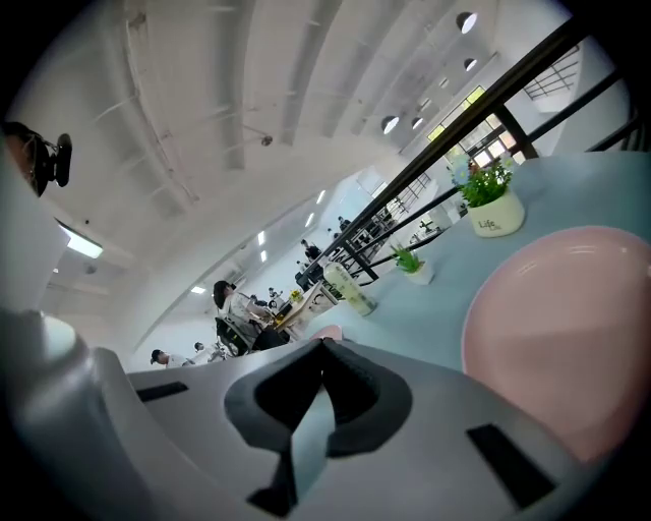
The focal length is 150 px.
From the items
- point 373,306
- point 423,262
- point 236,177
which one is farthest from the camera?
point 236,177

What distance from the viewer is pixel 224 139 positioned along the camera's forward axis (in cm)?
180.5

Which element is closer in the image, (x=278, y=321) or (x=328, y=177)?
(x=278, y=321)

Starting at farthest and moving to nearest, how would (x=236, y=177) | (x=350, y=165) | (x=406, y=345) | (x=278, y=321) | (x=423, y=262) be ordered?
(x=350, y=165), (x=236, y=177), (x=278, y=321), (x=423, y=262), (x=406, y=345)

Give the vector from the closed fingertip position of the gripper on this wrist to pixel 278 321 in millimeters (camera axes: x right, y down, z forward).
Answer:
(-539, 629, 1597)

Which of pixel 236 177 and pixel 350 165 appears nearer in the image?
pixel 236 177

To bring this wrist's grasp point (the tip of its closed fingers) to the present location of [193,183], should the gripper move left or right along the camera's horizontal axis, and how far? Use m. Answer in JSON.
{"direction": "left", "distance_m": 2.140}

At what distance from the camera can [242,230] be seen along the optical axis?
2.363m

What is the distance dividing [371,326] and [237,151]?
10.769 ft

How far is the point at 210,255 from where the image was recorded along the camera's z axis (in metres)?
2.096

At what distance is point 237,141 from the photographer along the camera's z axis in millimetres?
2024

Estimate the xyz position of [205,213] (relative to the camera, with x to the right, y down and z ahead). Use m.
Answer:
(-2.018, -0.847, 2.172)

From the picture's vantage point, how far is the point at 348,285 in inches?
16.74

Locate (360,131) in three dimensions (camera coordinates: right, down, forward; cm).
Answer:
(105.3, -386.0, 366.4)

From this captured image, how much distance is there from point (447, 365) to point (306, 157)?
155.29 inches

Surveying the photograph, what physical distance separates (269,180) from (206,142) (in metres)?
1.291

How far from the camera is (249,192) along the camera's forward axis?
2512 millimetres

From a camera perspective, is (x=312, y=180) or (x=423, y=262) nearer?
(x=423, y=262)

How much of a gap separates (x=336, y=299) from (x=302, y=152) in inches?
129.84

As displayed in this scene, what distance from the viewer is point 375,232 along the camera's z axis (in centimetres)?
370.4

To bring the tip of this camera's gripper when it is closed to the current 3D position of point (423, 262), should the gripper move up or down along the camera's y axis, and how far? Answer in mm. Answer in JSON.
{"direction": "up", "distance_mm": 55}

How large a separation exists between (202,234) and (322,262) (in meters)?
2.620

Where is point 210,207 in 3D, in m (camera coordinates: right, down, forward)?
(-1.979, -0.965, 2.215)

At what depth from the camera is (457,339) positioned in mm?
167

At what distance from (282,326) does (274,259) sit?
371.8 centimetres

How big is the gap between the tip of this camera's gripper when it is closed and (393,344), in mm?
237

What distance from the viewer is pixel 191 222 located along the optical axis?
2058mm
